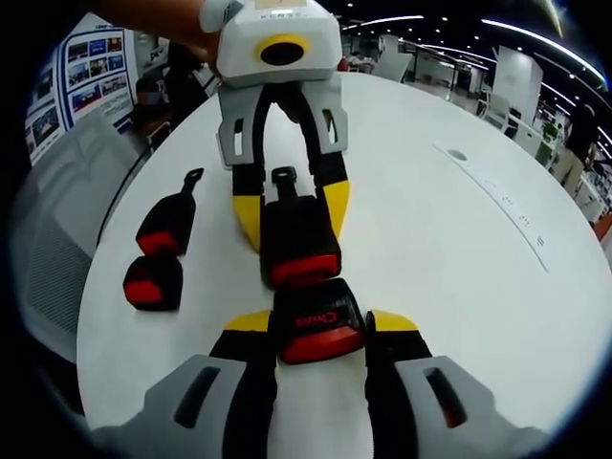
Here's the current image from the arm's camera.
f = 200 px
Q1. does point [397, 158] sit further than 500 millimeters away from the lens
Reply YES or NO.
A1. NO.

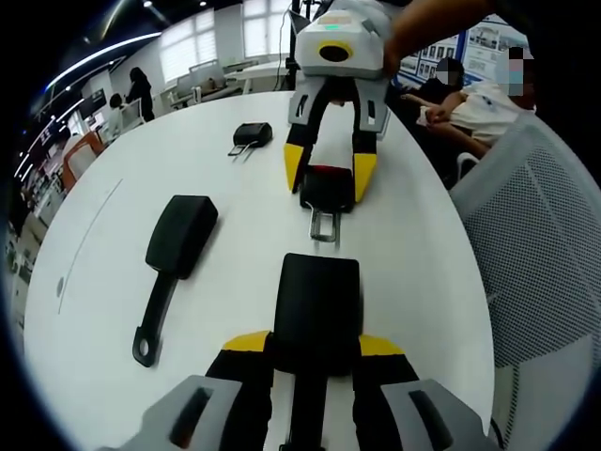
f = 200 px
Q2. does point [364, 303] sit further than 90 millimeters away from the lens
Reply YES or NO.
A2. YES.

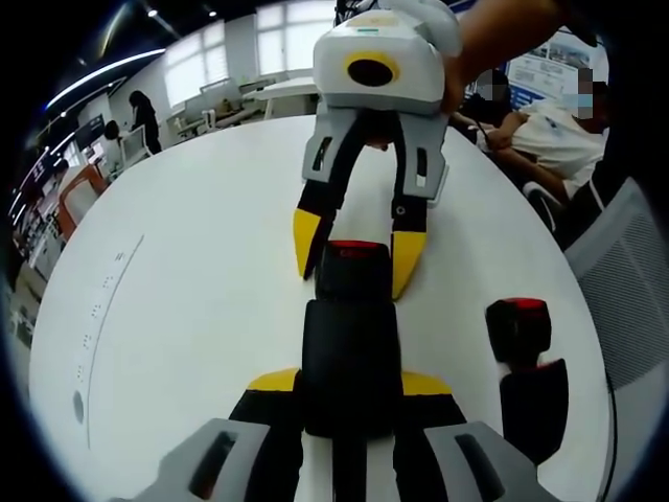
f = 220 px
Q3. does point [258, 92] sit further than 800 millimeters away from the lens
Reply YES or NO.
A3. YES.

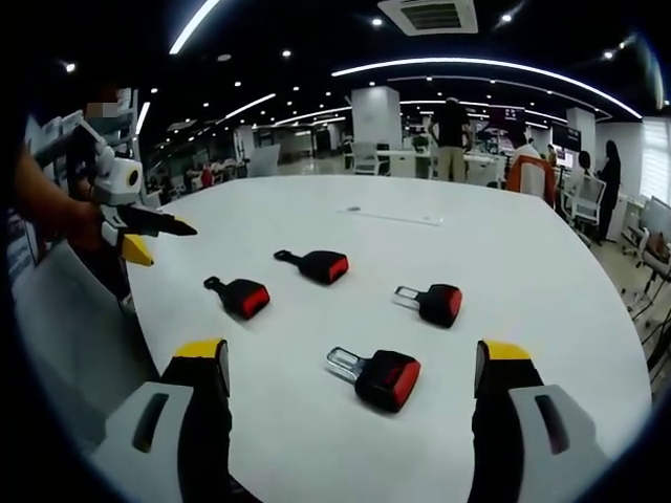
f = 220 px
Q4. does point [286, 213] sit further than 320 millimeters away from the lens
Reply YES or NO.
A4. YES.

